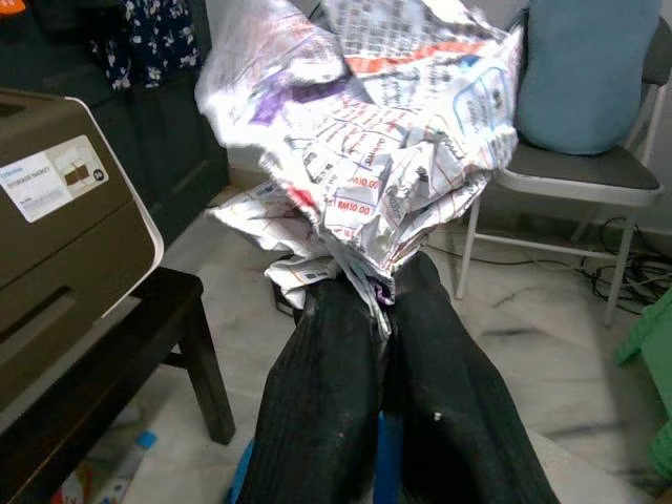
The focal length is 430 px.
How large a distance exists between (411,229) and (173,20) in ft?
4.008

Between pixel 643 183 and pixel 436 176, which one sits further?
pixel 643 183

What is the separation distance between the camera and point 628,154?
3.467 ft

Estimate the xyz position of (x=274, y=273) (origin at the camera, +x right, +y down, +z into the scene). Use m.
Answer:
(-0.012, 0.005, 0.087)

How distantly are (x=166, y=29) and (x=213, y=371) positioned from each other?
838mm

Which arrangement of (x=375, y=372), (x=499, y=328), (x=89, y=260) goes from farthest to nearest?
(x=499, y=328), (x=89, y=260), (x=375, y=372)

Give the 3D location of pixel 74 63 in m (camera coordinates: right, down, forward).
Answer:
(-0.554, -0.390, 0.906)

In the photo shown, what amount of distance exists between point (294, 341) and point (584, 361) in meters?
1.142

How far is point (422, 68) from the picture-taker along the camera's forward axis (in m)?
0.098

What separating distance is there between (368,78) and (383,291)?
0.053m

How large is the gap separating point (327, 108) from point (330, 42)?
0.061ft

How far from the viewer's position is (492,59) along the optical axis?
3.77 inches

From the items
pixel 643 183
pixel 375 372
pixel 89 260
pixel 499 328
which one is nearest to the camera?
pixel 375 372

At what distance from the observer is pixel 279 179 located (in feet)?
0.272

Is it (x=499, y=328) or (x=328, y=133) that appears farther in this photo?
(x=499, y=328)

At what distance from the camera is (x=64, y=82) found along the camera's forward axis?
35.07 inches

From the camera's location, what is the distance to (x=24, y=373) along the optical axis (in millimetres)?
363

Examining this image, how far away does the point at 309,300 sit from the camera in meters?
0.078

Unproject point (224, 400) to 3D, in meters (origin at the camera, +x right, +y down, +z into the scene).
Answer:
(-0.211, 0.286, 0.806)

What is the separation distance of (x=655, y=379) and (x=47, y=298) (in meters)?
1.068

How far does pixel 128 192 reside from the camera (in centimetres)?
46.3

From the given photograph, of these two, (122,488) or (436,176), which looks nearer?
(436,176)

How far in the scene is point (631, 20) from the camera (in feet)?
3.217
